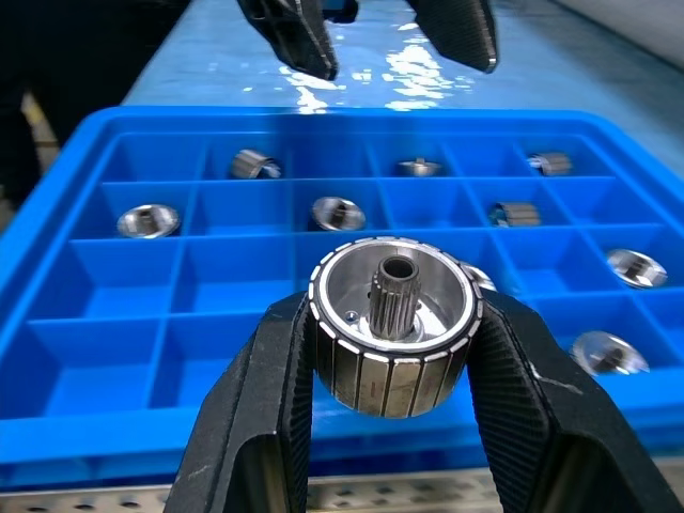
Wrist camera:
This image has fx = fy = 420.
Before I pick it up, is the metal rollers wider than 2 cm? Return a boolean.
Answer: true
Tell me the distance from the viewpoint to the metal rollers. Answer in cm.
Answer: 8.3
